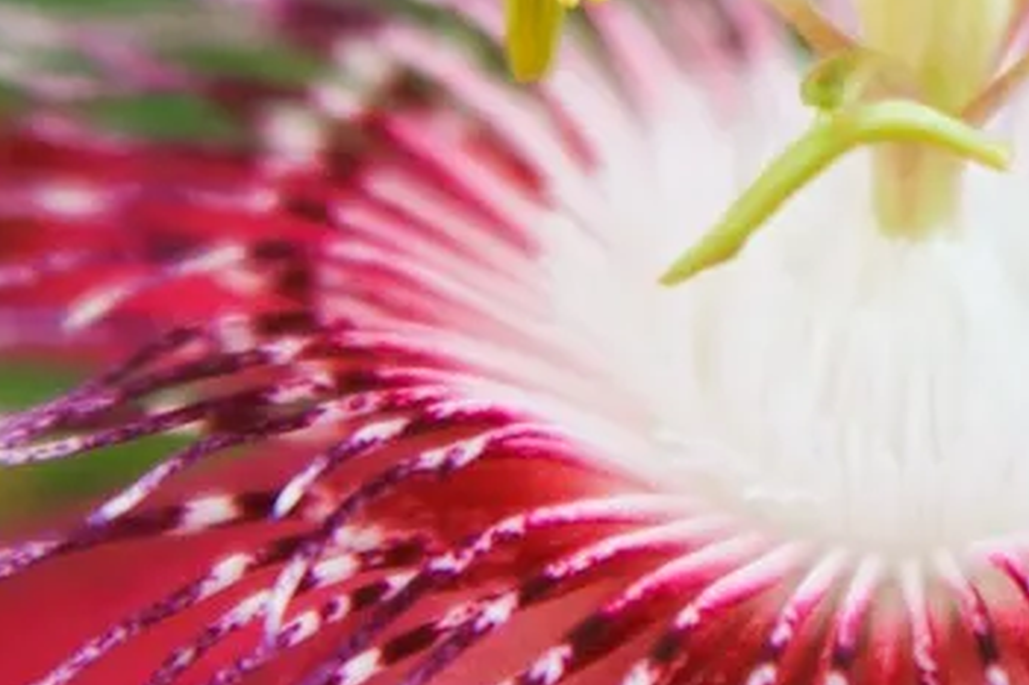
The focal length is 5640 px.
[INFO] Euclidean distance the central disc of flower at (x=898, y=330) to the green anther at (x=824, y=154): 11 mm
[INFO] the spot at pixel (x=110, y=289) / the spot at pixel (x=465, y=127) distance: 16 mm
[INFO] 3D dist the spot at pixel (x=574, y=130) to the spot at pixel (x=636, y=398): 15 mm
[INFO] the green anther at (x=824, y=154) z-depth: 181 mm
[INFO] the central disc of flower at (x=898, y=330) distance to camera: 190 mm
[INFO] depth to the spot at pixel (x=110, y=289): 193 mm
